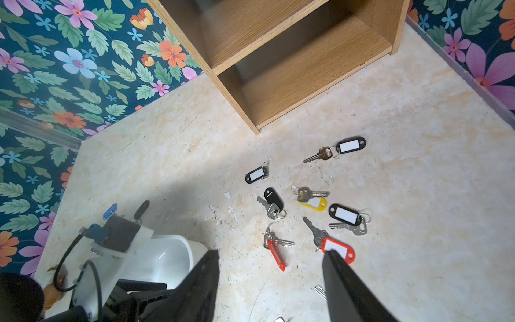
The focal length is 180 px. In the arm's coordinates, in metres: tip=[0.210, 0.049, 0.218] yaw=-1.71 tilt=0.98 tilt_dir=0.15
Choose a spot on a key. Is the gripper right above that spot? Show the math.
Key: pixel (324, 154)
Spot straight below the gripper: (321, 255)
Error right in the picture ≈ 0.025 m
Error up in the picture ≈ 0.152 m
Picture right, in the arm's axes = (cos(yaw), sin(yaw)) = (cos(-1.71), sin(-1.71)) = (-0.139, -0.990)
Picture up, in the arm's axes = (-sin(yaw), cos(yaw)) = (0.990, -0.139)
Move = error right × picture right + error up × picture up = 0.025 × (-0.139, -0.990) + 0.152 × (0.990, -0.139) = (0.147, -0.046) m
Target = tip + move = (0.210, 0.049) + (0.147, -0.046) = (0.357, 0.003) m
Length of the move = √(0.147² + (-0.046)²) = 0.154 m
Lined up (within 0.02 m)? 0.154 ≥ 0.02, so no
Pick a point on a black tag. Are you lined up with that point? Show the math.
Black tag: pixel (272, 198)
Spot straight below the gripper: (321, 255)
Error right in the picture ≈ -0.075 m
Error up in the picture ≈ 0.086 m
Picture right, in the arm's axes = (cos(yaw), sin(yaw)) = (cos(-1.71), sin(-1.71)) = (-0.139, -0.990)
Picture up, in the arm's axes = (-sin(yaw), cos(yaw)) = (0.990, -0.139)
Move = error right × picture right + error up × picture up = -0.075 × (-0.139, -0.990) + 0.086 × (0.990, -0.139) = (0.096, 0.062) m
Target = tip + move = (0.210, 0.049) + (0.096, 0.062) = (0.306, 0.111) m
Length of the move = √(0.096² + 0.062²) = 0.114 m
Lined up (within 0.02 m)? 0.114 ≥ 0.02, so no
